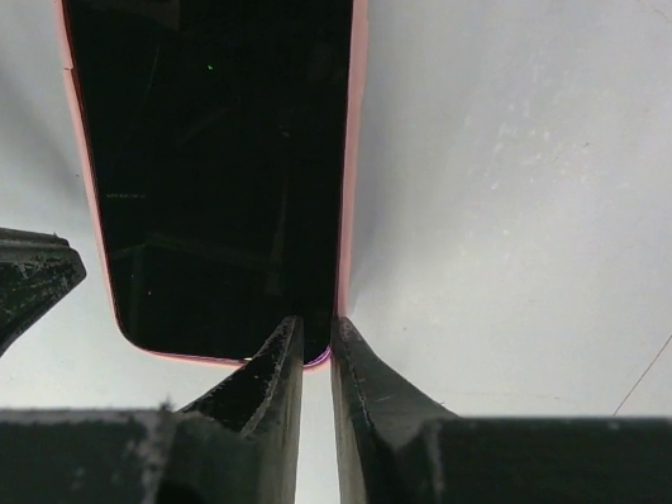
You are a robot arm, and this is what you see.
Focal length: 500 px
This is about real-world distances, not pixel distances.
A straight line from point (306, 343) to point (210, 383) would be 48 mm long.
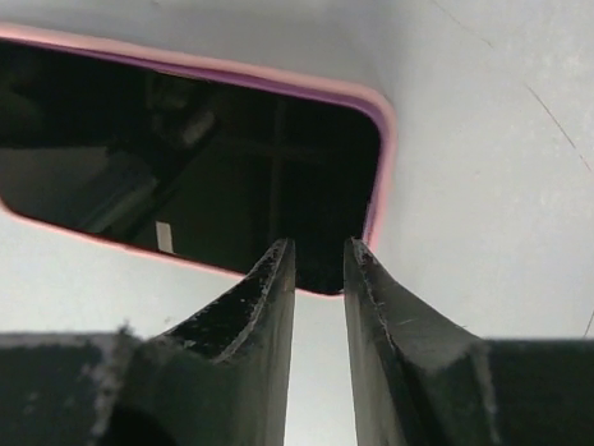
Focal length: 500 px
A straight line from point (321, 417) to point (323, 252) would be 85 mm long.
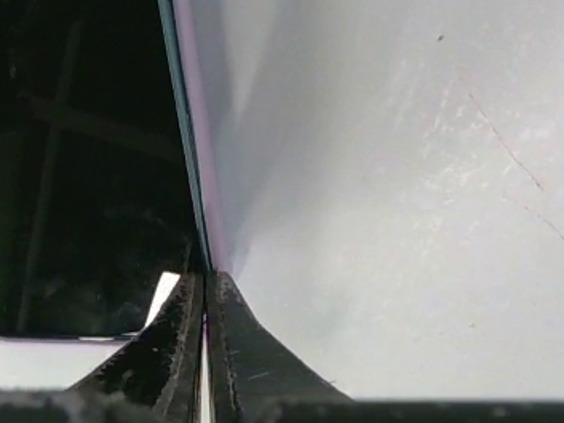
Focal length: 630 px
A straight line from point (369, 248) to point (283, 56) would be 51 mm long.
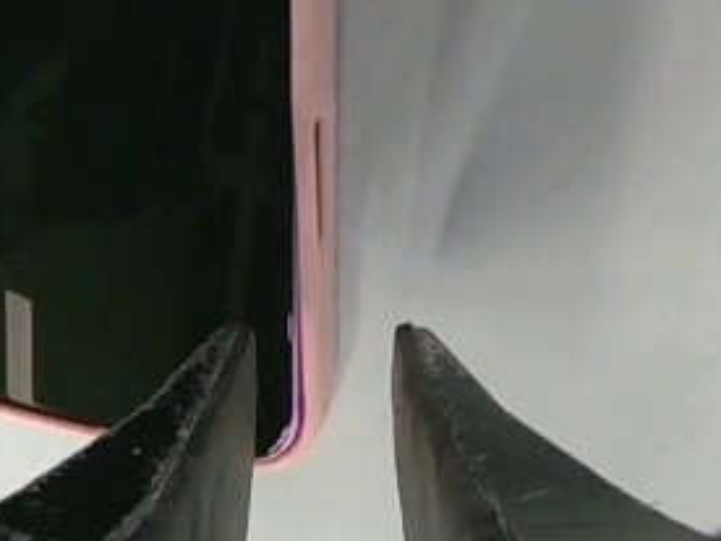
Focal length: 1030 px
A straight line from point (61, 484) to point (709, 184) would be 100 mm long.
